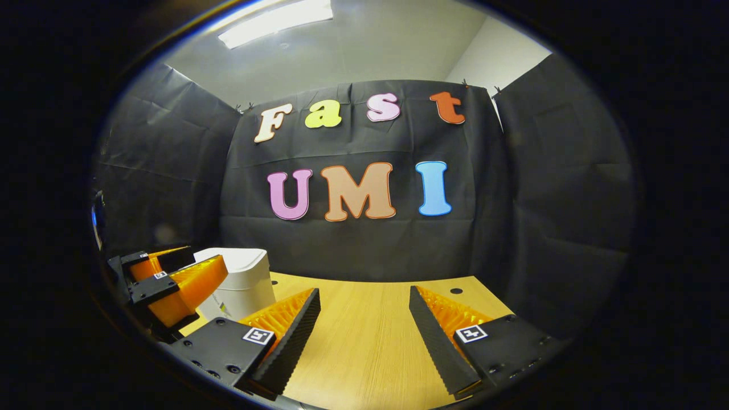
Prompt: The wooden counter near (364, 336) is how far from the camera, in mm? Roughly is fine.
Response: 442 millimetres

Prompt: What's the depth to point (354, 249), in mm? Roughly is fine.
Response: 880 millimetres

Prompt: camera to point (229, 157) distance pls
(in mm) Roughly is fine.
Response: 1076 millimetres

Prompt: Estimate the camera's range to point (375, 314). (in mm) Roughly is fine.
Response: 565 millimetres

Prompt: What's the range from the camera to point (464, 108), in mm? Roughly is fine.
Response: 778 millimetres

Prompt: Measure the straight-line distance from point (240, 156) to the wooden counter near (364, 336). (in mm) Roughly is fine.
Response: 1371 millimetres

Prompt: From the camera, how far is point (466, 100), in mm? Roughly is fine.
Response: 769 millimetres

Prompt: Quick one: depth of point (240, 156), in mm? Roughly is fine.
Response: 1048 millimetres

